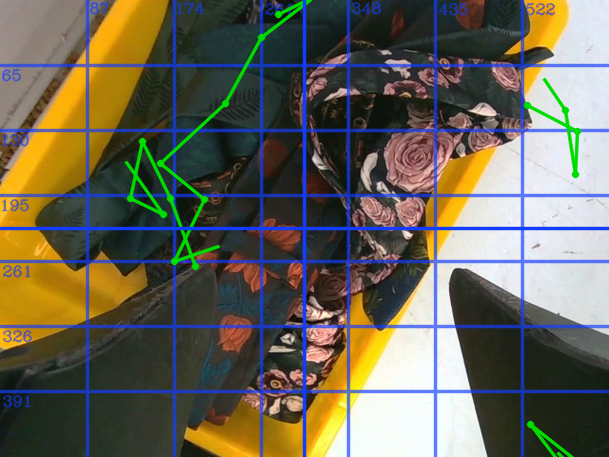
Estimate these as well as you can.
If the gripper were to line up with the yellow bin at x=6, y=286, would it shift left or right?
left
